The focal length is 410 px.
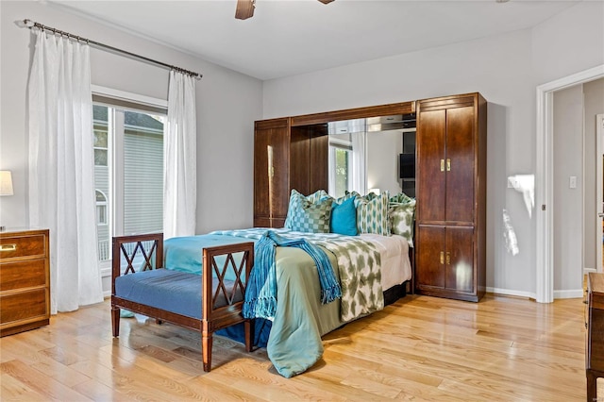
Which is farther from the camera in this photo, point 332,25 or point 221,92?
point 221,92

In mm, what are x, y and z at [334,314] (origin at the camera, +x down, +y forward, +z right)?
(865, 3080, 248)

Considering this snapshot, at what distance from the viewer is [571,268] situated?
423 centimetres

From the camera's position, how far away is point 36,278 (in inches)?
124

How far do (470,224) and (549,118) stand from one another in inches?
50.6

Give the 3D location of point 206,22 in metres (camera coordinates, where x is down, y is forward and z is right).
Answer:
(-1.74, 3.94, -0.93)

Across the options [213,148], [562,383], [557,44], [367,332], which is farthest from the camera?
[213,148]

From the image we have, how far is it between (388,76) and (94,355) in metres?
4.16

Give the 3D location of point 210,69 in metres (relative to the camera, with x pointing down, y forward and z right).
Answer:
(-1.67, 5.15, -1.16)

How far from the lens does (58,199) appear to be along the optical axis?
3.58m

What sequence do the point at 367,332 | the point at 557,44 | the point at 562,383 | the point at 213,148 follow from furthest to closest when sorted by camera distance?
the point at 213,148, the point at 557,44, the point at 367,332, the point at 562,383

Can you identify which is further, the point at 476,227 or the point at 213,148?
the point at 213,148

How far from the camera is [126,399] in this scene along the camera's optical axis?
81.3 inches

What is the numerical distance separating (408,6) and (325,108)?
202cm

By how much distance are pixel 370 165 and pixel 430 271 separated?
1.50 meters

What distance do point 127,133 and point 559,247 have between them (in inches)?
187

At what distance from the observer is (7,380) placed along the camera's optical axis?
7.42ft

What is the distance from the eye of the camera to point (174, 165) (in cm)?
461

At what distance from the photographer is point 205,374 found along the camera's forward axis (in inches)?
93.4

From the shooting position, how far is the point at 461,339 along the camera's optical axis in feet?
9.68

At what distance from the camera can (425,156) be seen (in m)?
4.29

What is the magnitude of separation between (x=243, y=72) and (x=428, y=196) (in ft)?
9.97

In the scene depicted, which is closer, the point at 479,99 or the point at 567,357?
the point at 567,357
